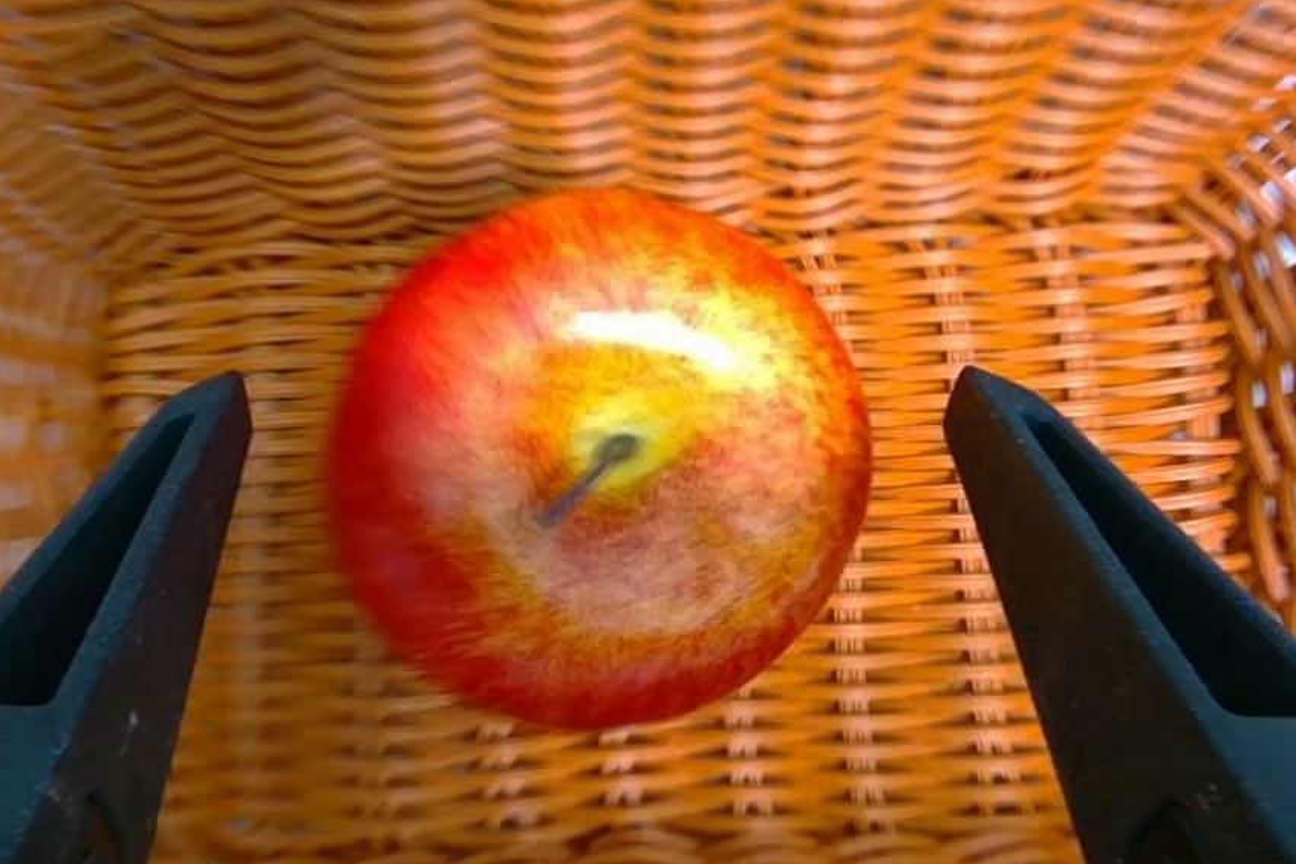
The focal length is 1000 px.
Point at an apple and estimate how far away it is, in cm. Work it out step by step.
Location: (599, 467)
Edges: (514, 716), (683, 208)
Span in pixels = √((683 - 514)² + (716 - 208)²) = 535 px
Real span ≈ 7.2 cm
Distance = focal length · real span / span in pixels = 1000 · 7.2 / 535 = 13.5 cm
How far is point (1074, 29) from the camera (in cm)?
15.7
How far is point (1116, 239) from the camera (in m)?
0.198
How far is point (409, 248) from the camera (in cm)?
20.2
